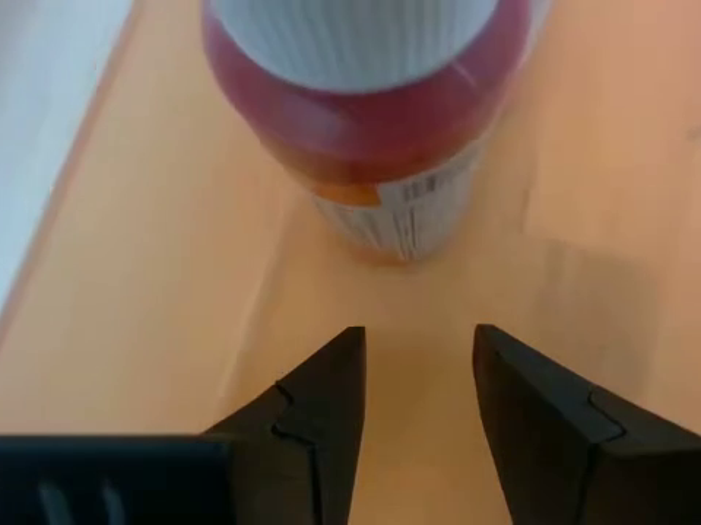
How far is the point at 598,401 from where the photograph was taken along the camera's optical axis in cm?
6.6

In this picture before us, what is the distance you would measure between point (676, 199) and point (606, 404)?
7.5cm

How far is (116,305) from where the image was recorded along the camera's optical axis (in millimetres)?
128

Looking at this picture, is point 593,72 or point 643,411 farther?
point 593,72

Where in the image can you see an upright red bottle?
[374, 118]

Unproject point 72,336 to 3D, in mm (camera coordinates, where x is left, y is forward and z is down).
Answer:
(73, 128, 19)

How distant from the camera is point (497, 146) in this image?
12.0cm

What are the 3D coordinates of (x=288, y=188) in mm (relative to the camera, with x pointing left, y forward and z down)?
(16, 126, -19)

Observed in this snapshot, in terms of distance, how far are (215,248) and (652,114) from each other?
0.388 feet

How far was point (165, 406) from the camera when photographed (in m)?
0.122

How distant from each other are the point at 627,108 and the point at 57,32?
0.160 metres

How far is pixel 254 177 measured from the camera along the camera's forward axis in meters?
0.128

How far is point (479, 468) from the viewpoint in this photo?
4.33 inches

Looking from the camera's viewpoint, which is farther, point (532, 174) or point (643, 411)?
point (532, 174)

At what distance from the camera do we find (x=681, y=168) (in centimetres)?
11.4

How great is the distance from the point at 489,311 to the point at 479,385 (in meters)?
0.023

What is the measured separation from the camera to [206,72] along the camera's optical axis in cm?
13.4

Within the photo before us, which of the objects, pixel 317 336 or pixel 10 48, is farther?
pixel 10 48
